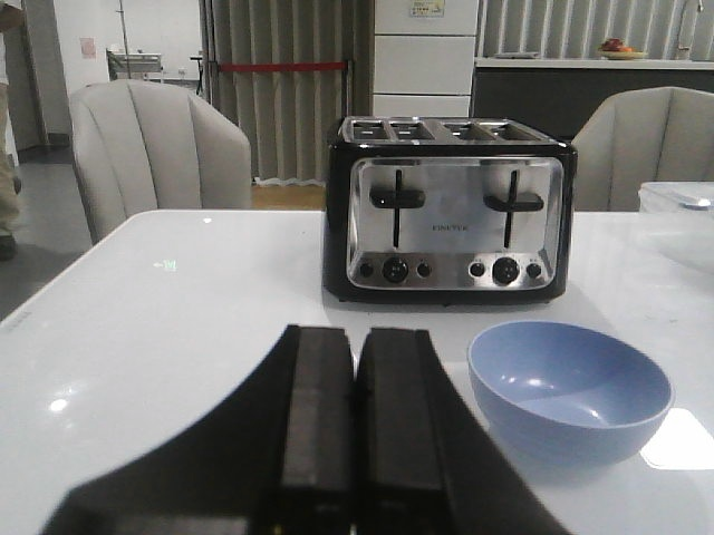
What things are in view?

A black and silver toaster, a blue bowl, a white table, light-coloured chairs, and dark gripper fingers are in view.

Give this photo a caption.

A robot gripper reaches over a white table toward a toaster and a bowl.

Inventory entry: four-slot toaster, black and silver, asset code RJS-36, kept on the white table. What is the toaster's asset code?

The toaster's asset code is RJS-36.

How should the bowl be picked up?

Grip it gently by the rim and keep it level while lifting.

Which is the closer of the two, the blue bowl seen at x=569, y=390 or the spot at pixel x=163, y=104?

the blue bowl seen at x=569, y=390

